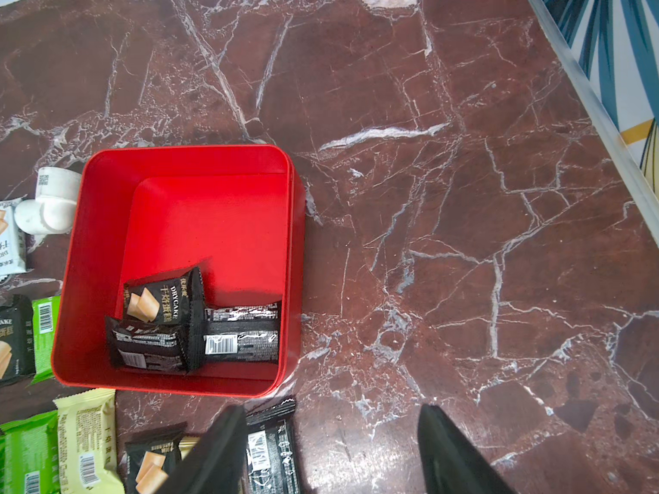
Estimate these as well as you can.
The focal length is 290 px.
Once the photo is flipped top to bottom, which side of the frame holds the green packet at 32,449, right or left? Left
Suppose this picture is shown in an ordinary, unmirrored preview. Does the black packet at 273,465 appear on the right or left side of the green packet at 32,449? Right
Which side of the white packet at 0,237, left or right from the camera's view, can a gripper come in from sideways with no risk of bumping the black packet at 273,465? Left
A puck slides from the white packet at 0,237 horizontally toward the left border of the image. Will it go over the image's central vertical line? No
